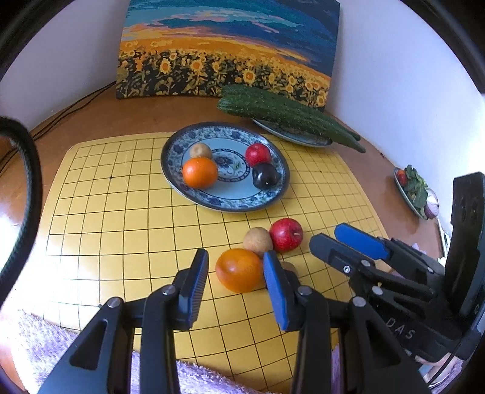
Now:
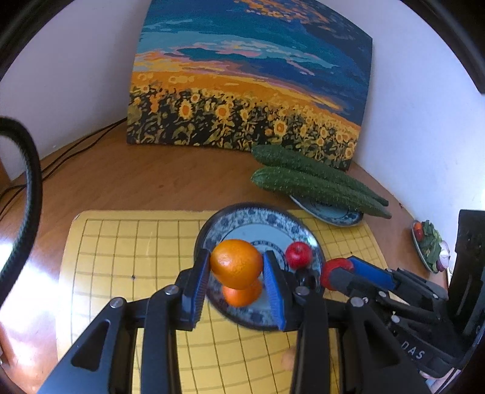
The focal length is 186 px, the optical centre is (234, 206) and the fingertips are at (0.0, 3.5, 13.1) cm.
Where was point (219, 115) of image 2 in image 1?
[194, 68]
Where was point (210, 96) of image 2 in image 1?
[185, 54]
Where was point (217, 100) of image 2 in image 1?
[192, 56]
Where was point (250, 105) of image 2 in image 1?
[221, 59]
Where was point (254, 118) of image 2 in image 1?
[224, 69]
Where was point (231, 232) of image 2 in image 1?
[197, 142]
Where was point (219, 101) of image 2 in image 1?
[194, 57]
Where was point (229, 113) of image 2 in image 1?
[202, 66]
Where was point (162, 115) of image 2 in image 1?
[145, 72]
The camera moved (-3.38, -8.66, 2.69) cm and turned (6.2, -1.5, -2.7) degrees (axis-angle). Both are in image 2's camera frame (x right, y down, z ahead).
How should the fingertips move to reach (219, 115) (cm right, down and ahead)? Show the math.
Match in image 1: (194, 68)
Lens distortion: too large to triangulate
Depth ≈ 28.5 cm
Right of the camera ≈ -2.5 cm
Down from the camera ≈ -15.3 cm
From the fingertips = (right, down, depth) − fingertips = (-2.5, -15.3, 28.5) − (0.0, 3.5, 13.1) = (-2.5, -18.8, 15.4) cm
Would closing now pinch that exact spot? no
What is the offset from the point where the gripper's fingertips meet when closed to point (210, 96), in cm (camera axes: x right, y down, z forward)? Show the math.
Match in image 1: (185, 54)
Lens distortion: too large to triangulate
Depth ≈ 26.5 cm
Right of the camera ≈ -3.9 cm
Down from the camera ≈ -18.1 cm
From the fingertips = (right, down, depth) − fingertips = (-3.9, -18.1, 26.5) − (0.0, 3.5, 13.1) = (-3.9, -21.6, 13.4) cm
Would closing now pinch that exact spot? no
